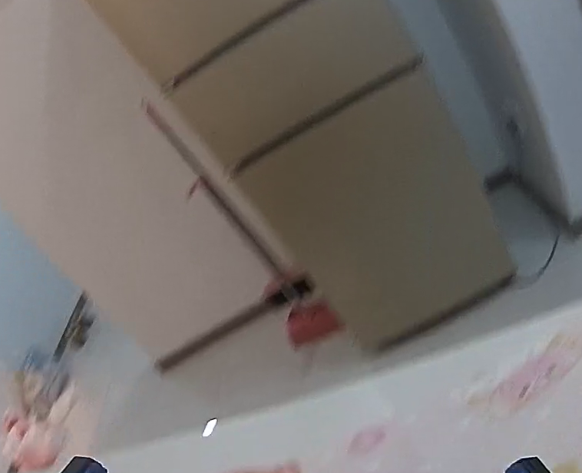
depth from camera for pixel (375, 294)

1.240 meters

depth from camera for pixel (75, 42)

1.323 meters

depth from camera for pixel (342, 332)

1.534 meters

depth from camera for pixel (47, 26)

1.285 meters

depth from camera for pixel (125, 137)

1.480 meters

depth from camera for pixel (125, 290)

1.765 meters

